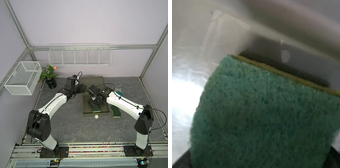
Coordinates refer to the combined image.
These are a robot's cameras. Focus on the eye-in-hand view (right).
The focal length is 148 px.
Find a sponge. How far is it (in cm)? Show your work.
Position in the image: (265, 112)
Edges: (192, 121), (322, 166)
Size in pixels = sqrt((322 - 192)^2 + (166 - 121)^2) = 138 px
Actual size ≈ 6.4 cm
Depth = focal length * actual size / size in pixels = 148 * 6.4 / 138 = 6.9 cm
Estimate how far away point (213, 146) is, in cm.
6.8
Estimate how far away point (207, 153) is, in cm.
6.9
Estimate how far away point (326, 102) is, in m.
0.066
